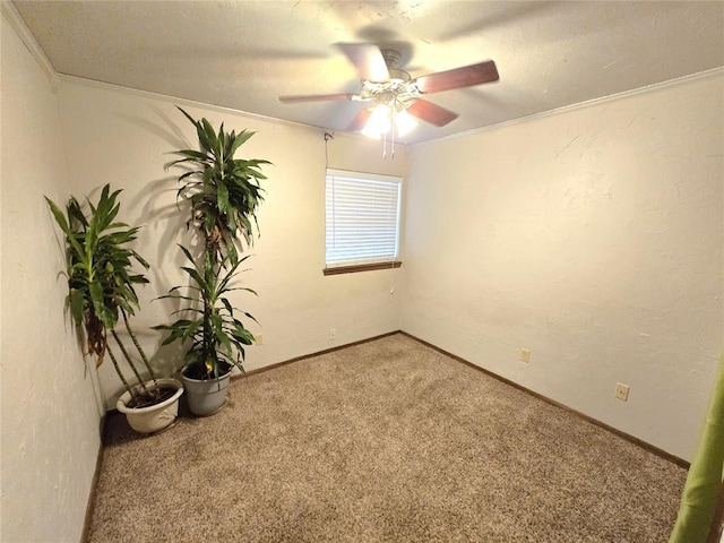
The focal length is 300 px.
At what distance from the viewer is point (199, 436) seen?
1.92 m

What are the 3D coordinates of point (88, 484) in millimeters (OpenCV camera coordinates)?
(-1342, 1048, 1457)

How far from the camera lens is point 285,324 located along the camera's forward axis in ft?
9.16

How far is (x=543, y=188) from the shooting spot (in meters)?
2.23

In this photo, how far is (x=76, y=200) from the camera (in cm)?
178

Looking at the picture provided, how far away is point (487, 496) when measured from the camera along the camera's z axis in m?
1.56

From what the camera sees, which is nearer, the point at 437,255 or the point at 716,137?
the point at 716,137

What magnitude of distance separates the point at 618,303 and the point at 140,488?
9.90 ft

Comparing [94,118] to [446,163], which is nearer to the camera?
[94,118]

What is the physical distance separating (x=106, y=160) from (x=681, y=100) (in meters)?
3.39

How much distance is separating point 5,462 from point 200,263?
163cm

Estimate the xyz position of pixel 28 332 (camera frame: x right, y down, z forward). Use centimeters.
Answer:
(-115, 21, 102)

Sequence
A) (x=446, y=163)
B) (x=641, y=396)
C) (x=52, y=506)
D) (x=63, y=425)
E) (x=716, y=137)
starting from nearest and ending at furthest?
(x=52, y=506) < (x=63, y=425) < (x=716, y=137) < (x=641, y=396) < (x=446, y=163)

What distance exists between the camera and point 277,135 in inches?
96.4

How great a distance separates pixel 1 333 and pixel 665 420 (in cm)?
314

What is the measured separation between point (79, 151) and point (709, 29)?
318 cm

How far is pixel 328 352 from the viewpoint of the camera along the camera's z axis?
3100 mm

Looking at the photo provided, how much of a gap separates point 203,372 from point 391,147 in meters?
2.68

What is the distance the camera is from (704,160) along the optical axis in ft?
5.21

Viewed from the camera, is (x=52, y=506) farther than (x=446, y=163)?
No

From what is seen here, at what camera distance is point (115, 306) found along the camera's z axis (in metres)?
1.68

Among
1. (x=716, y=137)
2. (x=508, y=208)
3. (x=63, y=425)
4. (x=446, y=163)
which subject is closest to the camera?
(x=63, y=425)

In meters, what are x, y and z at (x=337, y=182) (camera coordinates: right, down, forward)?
(-0.24, -0.86, 2.88)
